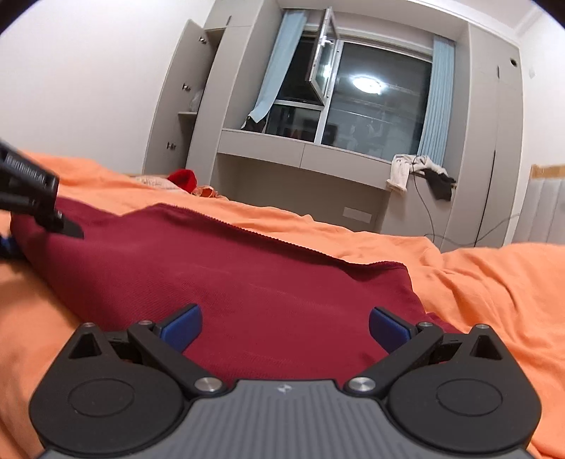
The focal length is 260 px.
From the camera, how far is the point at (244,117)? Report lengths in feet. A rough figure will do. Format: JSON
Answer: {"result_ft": 7}
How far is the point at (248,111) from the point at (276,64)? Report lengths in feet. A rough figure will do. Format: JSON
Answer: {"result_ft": 2}
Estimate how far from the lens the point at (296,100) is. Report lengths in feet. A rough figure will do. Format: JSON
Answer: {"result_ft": 8}
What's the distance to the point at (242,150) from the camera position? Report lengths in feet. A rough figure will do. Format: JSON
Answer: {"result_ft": 6}
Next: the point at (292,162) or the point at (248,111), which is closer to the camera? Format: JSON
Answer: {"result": "point at (292,162)"}
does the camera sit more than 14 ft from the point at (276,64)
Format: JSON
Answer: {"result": false}
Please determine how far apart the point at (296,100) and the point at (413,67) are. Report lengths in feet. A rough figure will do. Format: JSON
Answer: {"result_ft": 5}
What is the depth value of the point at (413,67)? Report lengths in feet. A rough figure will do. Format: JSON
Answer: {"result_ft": 7}
